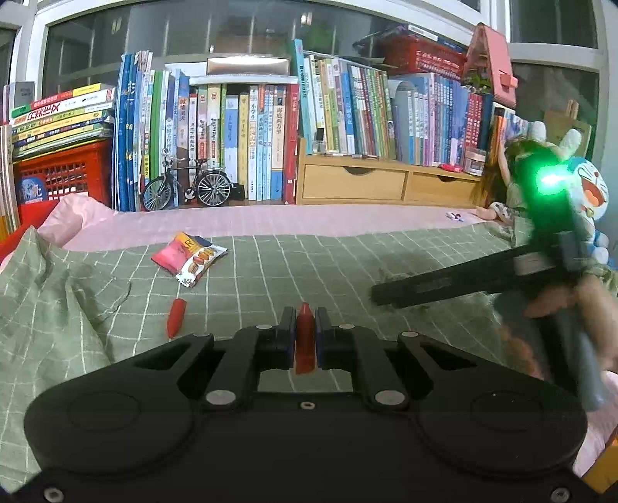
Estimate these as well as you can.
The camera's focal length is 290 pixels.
[request] How far away does the spot at pixel column 99, row 199 sit from the point where this was shot in cm?
[reply] 41.6
[request] Next, the distance between the red wrapper near column 304, row 339 and the spot at pixel column 282, row 294. Measure in cm.
[reply] 16.3
[request] Tell me the distance from the camera to the red wrapper near column 304, row 339. Measure in cm.
[reply] 12.1
[request] Who is nearer to the camera, the spot at pixel column 442, row 291 or the spot at pixel column 282, row 294?
[reply] spot at pixel column 442, row 291
[request] Camera distance of the spot at pixel column 353, row 304 in cm?
[reply] 27.9
[request] How far from the camera would you say the spot at pixel column 98, row 366 is in cm?
[reply] 15.4
[request] Which of the spot at pixel column 129, row 324 and the spot at pixel column 93, row 120 is the camera farther from?
[reply] spot at pixel column 93, row 120
